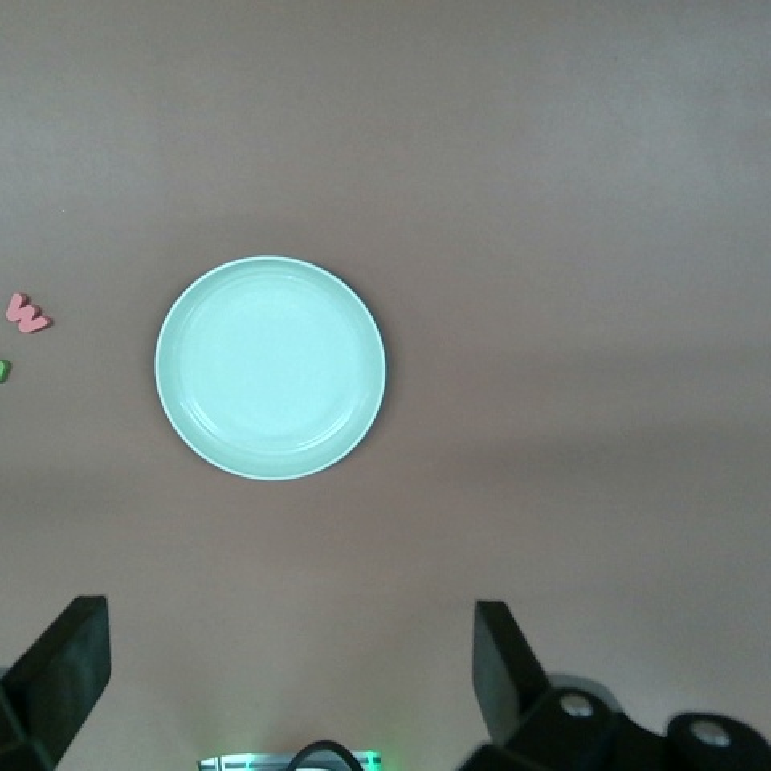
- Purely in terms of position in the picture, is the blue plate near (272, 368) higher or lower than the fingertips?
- higher
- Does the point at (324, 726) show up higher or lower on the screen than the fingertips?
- lower
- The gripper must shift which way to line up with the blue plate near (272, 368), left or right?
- left
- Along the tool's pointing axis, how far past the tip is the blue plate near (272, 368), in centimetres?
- 39.8 cm
